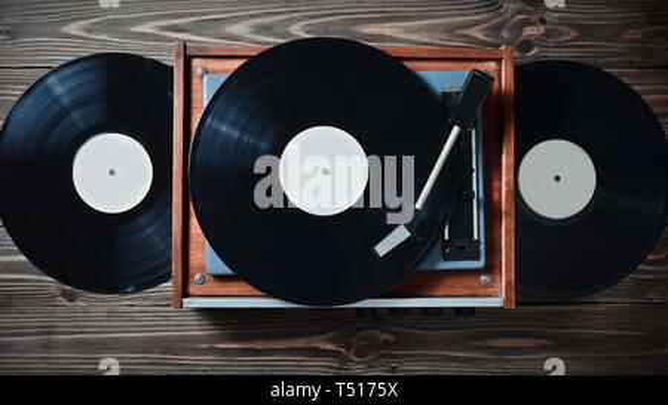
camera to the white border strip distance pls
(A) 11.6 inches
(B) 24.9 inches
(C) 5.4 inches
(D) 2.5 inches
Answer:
(B) 24.9 inches
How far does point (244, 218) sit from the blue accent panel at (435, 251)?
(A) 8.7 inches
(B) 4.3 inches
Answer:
(A) 8.7 inches
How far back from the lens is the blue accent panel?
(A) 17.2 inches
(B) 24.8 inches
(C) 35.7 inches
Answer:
(B) 24.8 inches
